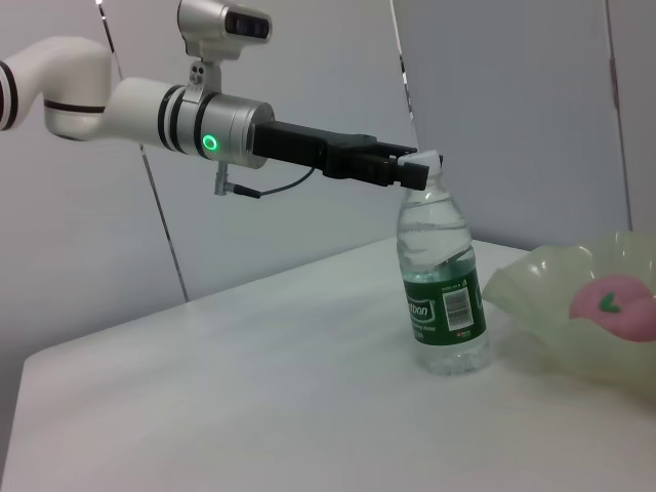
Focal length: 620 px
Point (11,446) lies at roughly 54.5 cm from the camera.
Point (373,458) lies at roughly 41.0 cm from the camera.
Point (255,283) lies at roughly 88.9 cm from the camera.
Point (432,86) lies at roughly 88.8 cm from the camera.
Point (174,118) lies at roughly 51.3 cm from the camera.
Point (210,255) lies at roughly 88.9 cm from the camera.
